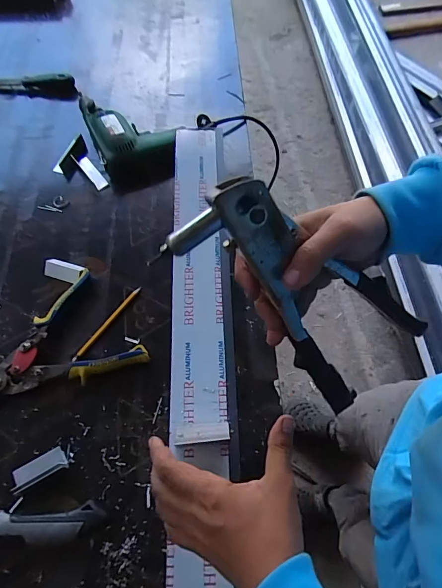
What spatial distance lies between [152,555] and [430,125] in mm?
1897

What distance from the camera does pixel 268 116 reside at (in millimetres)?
1876

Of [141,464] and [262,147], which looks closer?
[141,464]

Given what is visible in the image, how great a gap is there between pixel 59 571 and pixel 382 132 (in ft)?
5.61

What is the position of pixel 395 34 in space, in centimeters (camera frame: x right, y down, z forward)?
(95.8, -142.8, 211.7)

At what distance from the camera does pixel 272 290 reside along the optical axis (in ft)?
0.99

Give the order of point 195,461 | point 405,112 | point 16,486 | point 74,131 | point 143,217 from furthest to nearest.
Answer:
point 405,112
point 74,131
point 143,217
point 16,486
point 195,461

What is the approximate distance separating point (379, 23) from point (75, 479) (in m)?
2.65

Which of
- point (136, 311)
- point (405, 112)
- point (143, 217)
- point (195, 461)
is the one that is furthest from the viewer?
point (405, 112)

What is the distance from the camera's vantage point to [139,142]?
675 millimetres

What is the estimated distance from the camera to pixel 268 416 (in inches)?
19.34

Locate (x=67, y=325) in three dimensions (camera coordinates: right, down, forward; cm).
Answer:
(-21.6, 4.4, 54.3)

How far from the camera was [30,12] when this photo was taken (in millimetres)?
1007

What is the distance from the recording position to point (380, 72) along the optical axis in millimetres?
1828

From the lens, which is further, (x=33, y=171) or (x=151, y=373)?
(x=33, y=171)

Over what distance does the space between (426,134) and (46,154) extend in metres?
1.58

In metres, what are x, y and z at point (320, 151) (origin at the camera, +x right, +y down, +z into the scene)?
(0.461, -0.659, 1.781)

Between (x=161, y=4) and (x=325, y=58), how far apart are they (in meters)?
1.19

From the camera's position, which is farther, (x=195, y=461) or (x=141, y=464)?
(x=141, y=464)

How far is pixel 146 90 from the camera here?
799 millimetres

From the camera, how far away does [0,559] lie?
0.42 meters

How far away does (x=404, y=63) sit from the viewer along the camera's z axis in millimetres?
1949

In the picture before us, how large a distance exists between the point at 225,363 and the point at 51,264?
0.33 m
